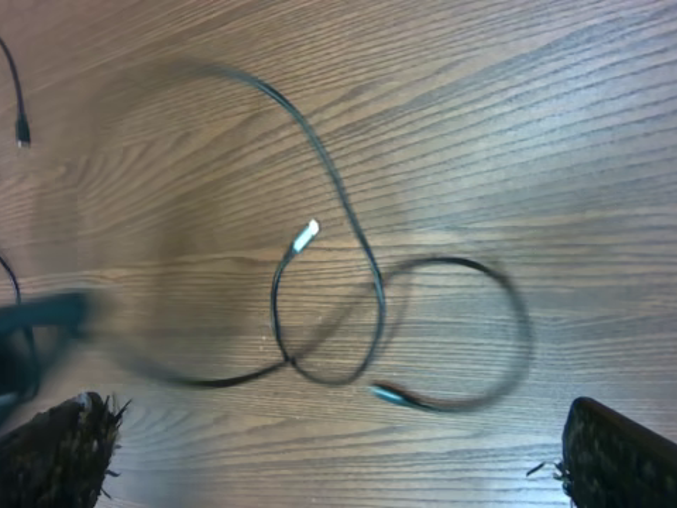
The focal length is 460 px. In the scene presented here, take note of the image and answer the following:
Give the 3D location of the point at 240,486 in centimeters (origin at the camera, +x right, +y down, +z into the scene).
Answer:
(-10.1, 24.0, 47.3)

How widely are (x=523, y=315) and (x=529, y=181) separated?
0.318ft

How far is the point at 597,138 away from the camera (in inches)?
11.68

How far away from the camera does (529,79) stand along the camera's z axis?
0.309m

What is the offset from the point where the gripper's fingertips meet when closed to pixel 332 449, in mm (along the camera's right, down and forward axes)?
(-7, 144, 324)

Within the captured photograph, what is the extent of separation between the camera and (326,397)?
1.356 ft

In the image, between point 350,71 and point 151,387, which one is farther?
point 151,387

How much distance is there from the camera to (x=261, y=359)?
438mm

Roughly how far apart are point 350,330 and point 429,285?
8.1cm

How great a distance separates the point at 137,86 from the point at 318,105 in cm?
20.5

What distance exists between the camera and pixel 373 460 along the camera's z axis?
403 mm

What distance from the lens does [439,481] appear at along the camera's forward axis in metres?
0.379

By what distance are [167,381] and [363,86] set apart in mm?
365

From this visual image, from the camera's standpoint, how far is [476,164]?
0.331 meters

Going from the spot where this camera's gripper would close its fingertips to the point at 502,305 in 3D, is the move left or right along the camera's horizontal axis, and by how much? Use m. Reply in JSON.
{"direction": "right", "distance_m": 0.121}

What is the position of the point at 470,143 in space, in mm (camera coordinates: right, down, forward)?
(96, -81, 331)

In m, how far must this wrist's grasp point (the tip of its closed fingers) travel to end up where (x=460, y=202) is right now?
0.271

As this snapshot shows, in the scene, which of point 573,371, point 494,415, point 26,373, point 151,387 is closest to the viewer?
point 26,373

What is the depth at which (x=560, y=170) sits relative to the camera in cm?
30.8

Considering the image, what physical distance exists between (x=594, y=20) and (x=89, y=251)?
523 mm

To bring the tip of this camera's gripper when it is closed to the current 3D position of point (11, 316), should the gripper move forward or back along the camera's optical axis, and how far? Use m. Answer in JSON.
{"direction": "forward", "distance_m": 0.132}

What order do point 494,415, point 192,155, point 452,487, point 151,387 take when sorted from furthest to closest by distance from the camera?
point 151,387
point 192,155
point 452,487
point 494,415

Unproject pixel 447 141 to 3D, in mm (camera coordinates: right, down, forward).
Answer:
(81, -83, 337)

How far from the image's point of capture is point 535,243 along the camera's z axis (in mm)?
322

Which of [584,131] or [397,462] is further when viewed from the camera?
[397,462]

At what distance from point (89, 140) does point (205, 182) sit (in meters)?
0.162
